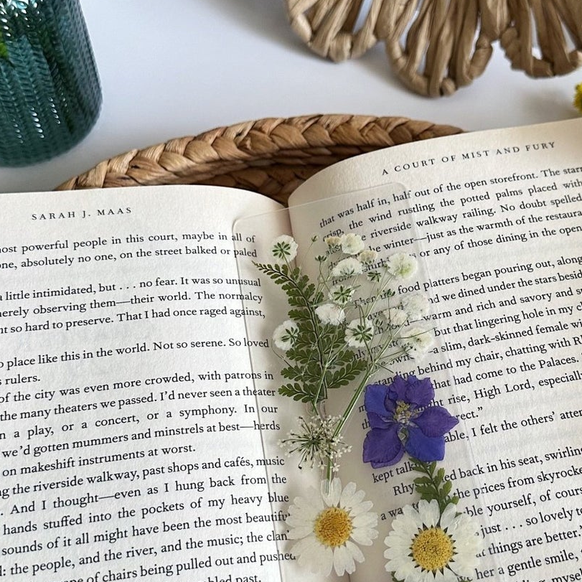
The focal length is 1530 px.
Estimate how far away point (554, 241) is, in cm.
47.1
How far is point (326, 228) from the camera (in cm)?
47.0
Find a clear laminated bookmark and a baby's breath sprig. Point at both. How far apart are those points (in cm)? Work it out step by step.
Clear laminated bookmark: at (372, 479), depth ~ 43.8 cm
Baby's breath sprig: at (342, 331), depth ~ 45.2 cm
Difference across the image ~ 4.3 cm
Depth difference = 45.2 - 43.8 = 1.4 cm
Distance = sqrt(difference across the image**2 + depth difference**2) = sqrt(4.3**2 + 1.4**2) = 4.5 cm
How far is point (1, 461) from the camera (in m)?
0.428
